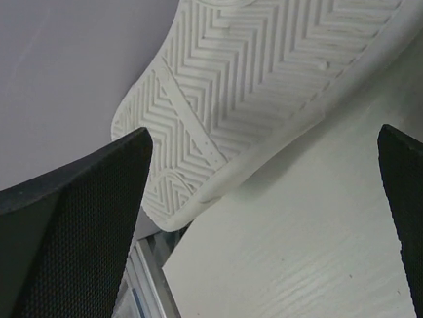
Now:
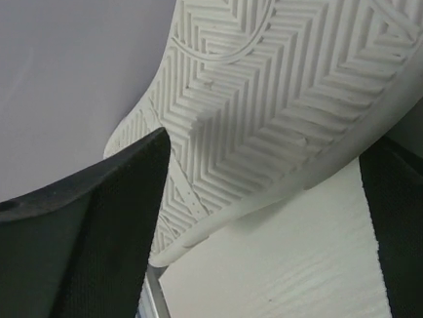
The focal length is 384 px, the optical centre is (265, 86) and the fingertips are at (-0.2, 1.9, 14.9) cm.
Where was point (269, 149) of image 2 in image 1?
[289, 81]
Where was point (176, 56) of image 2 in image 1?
[191, 8]
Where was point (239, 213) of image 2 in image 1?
[258, 155]
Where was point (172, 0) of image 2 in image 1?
out of view
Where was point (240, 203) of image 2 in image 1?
[260, 143]
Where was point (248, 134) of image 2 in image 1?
[267, 70]
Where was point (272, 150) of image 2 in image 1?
[292, 82]
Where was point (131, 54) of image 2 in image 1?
[144, 13]
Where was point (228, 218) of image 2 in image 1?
[247, 163]
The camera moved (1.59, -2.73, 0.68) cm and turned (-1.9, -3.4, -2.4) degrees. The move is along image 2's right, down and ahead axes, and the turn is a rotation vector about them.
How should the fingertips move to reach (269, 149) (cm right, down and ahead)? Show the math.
Match in image 1: (289, 81)
Lens distortion: small
Corrected for the turn = (289, 81) rotated by (1.9, 3.4, 2.4) degrees = (312, 70)
Shift in y = 70 - 149 = -79 px
Pixels from centre = 70 - 86 = -16 px
Depth = (focal length * move down - pixels from centre * move ahead) / shift = (384 * (-2.73) - (-16) * 0.68) / (-79) = (-1048.32 - (-10.88)) / (-79) = -1037.44 / (-79) = 13.1 cm
Right of the camera = (x - centre x) * depth / focal length = (269 - 265) * 13.1 / 384 = 0.1 cm
Down from the camera = (y - centre y) * depth / focal length = (149 - 86) * 13.1 / 384 = 2.1 cm
Offset = (right, down, depth) - fingertips = (0.1, 2.1, 13.1) - (-0.2, 1.9, 14.9) = (0.3, 0.2, -1.8) cm
Between the fingers? maybe
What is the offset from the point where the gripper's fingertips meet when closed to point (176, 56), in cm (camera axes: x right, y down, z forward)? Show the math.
Match in image 1: (191, 8)
Lens distortion: small
Corrected for the turn = (191, 8) rotated by (1.9, 3.4, 2.4) degrees = (218, -7)
Shift in y = -7 - 56 = -63 px
Pixels from centre = -7 - 86 = -93 px
Depth = (focal length * move down - pixels from centre * move ahead) / shift = (384 * (-2.73) - (-93) * 0.68) / (-63) = (-1048.32 - (-63.24)) / (-63) = -985.08 / (-63) = 15.6 cm
Right of the camera = (x - centre x) * depth / focal length = (176 - 265) * 15.6 / 384 = -3.6 cm
Down from the camera = (y - centre y) * depth / focal length = (56 - 86) * 15.6 / 384 = -1.2 cm
Offset = (right, down, depth) - fingertips = (-3.6, -1.2, 15.6) - (-0.2, 1.9, 14.9) = (-3.4, -3.1, 0.7) cm
Between the fingers? no
